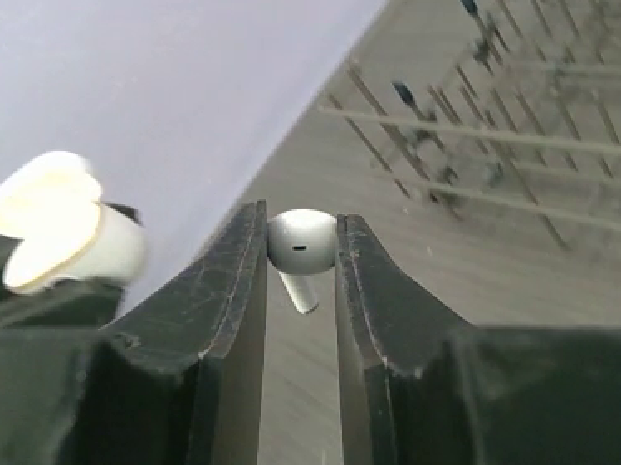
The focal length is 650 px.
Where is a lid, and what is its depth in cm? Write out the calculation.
Position in the image: (53, 180)
Endpoints: (23, 168), (52, 223)
Size in the image = √((52 - 23)² + (223 - 168)²) = 62 px
Real size ≈ 2.2 cm
Depth = focal length × real size / size in the image = 650 × 2.2 / 62 = 23.1 cm
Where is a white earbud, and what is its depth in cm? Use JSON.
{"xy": [301, 234], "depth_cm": 14.3}
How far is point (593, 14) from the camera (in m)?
0.59
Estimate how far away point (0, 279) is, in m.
0.26
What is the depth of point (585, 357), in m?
0.03
